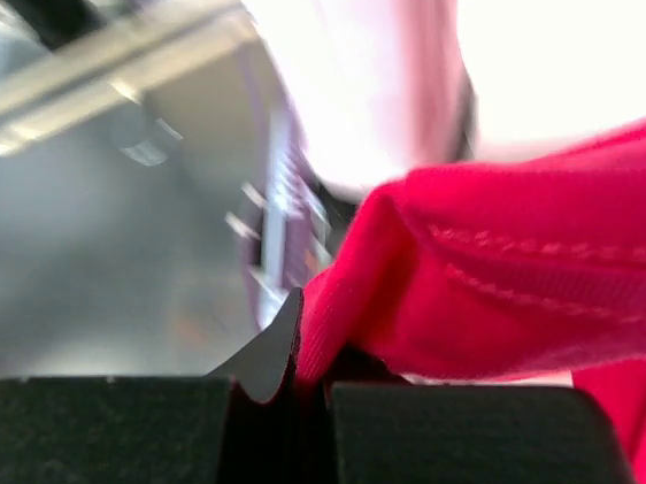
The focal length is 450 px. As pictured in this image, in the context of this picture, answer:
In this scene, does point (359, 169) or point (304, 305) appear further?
point (359, 169)

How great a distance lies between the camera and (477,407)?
1.33 inches

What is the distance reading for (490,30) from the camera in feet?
1.28

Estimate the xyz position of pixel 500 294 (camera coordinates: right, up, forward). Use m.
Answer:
(0.044, -0.013, 0.111)

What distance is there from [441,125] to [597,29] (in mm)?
295

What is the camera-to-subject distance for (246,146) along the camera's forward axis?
1.279 ft

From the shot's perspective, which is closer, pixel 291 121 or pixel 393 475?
pixel 393 475

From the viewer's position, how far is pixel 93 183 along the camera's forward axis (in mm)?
405

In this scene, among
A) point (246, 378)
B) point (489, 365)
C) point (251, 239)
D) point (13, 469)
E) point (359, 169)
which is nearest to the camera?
point (13, 469)

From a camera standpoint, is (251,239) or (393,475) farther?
(251,239)

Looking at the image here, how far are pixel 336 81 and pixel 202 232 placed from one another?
24.3cm

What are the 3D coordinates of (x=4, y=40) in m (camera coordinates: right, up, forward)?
(-0.361, 0.228, 0.498)

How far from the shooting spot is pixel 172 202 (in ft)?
1.26

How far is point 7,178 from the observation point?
427 millimetres

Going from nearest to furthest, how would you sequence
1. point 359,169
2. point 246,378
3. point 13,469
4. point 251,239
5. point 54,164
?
point 13,469, point 246,378, point 359,169, point 251,239, point 54,164

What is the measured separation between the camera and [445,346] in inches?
4.41

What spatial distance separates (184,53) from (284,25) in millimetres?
344

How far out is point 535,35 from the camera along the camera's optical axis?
382 mm

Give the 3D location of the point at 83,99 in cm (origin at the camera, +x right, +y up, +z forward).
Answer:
(-24.0, 14.3, 44.2)

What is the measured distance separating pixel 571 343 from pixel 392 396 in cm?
9.7

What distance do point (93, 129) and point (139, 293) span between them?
0.18 m

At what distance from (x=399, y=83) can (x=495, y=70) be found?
0.27 metres

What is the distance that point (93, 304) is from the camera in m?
0.36
